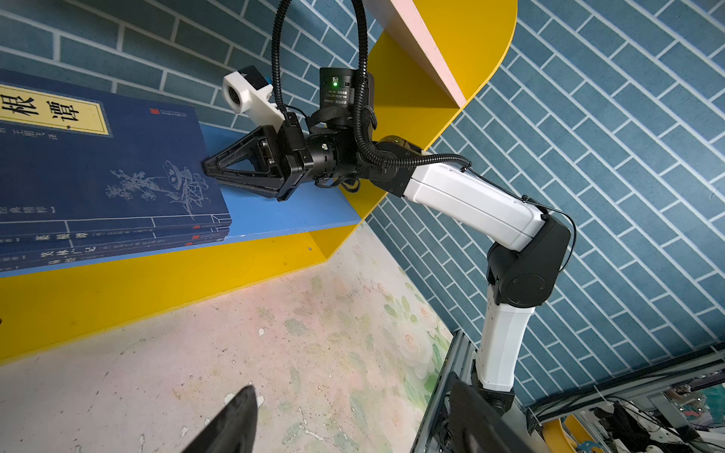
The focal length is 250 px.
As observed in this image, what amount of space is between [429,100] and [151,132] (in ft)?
1.278

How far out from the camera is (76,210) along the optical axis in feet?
0.610

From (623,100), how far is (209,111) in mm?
894

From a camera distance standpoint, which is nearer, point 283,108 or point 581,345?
point 283,108

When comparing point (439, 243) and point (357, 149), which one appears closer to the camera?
point (357, 149)

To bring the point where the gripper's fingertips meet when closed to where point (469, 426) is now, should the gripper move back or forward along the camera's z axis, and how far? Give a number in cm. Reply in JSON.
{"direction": "back", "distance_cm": 1.7}

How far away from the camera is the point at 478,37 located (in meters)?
0.373

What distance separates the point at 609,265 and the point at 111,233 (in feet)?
3.035

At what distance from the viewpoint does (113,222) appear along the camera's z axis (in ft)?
0.654

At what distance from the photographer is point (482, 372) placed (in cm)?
43.9

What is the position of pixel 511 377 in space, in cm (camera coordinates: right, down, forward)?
(26.7, 20.4, 42.8)

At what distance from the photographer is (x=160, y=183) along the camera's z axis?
23.4 centimetres

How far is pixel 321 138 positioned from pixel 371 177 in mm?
74

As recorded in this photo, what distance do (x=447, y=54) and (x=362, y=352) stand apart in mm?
511

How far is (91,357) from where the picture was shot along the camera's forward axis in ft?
0.888

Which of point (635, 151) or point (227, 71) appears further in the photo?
point (635, 151)

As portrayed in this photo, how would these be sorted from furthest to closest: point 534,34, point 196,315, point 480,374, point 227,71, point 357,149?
point 534,34 → point 227,71 → point 480,374 → point 196,315 → point 357,149

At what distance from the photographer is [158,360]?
0.304 m

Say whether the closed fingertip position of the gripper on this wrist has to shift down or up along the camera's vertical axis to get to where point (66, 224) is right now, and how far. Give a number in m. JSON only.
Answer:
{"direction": "up", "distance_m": 0.067}

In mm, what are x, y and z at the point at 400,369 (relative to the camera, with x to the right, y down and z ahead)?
(105, 249, 558)

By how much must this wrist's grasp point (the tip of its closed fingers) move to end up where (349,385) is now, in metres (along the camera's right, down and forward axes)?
(-0.006, 0.176, 0.356)

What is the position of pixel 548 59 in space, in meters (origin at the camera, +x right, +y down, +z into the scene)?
(0.467, -0.420, 0.607)

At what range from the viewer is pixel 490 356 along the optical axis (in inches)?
16.28

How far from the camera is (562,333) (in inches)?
27.71

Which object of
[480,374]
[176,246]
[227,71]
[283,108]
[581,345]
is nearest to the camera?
[176,246]

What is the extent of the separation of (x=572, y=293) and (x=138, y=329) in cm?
91.9

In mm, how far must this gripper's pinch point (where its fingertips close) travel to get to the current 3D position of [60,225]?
228
